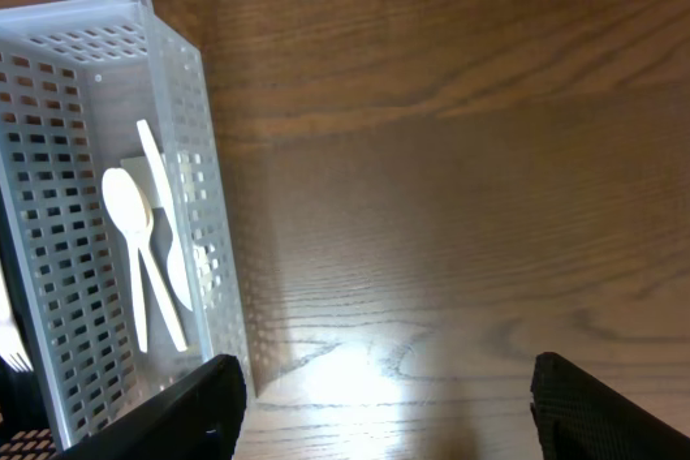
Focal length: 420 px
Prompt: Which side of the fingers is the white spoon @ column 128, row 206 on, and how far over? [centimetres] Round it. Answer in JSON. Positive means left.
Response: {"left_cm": 21}

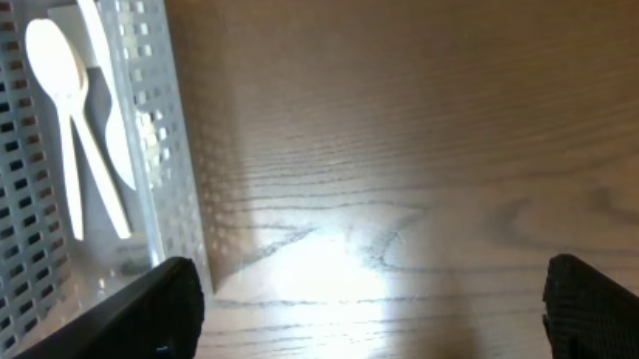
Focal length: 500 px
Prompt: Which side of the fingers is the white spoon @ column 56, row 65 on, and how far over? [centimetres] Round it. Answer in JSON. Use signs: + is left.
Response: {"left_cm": 21}

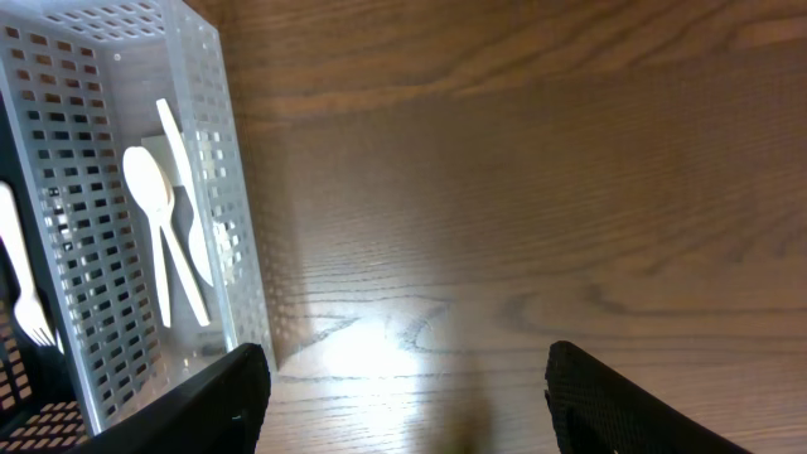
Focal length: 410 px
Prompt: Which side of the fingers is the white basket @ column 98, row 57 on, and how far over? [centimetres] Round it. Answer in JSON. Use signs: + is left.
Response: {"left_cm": 25}

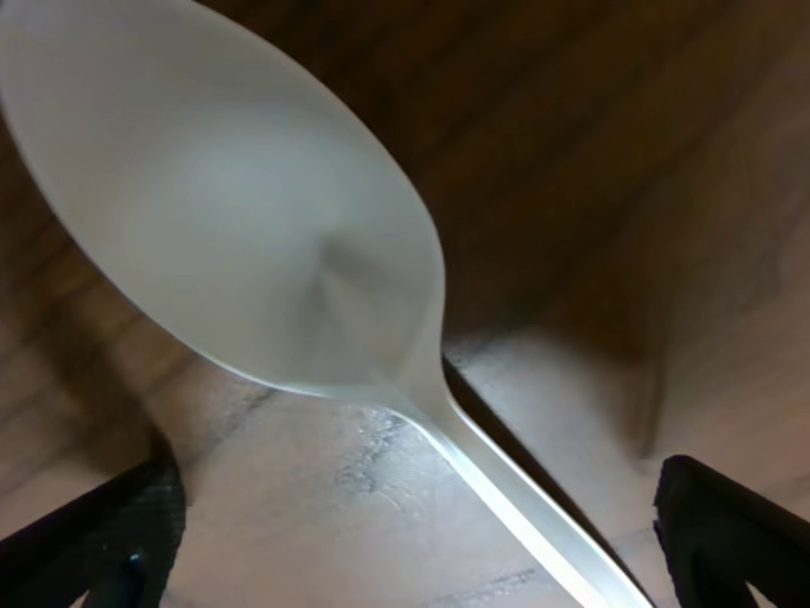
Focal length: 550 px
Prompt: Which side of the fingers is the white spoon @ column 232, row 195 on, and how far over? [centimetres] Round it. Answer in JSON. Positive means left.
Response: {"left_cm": 2}

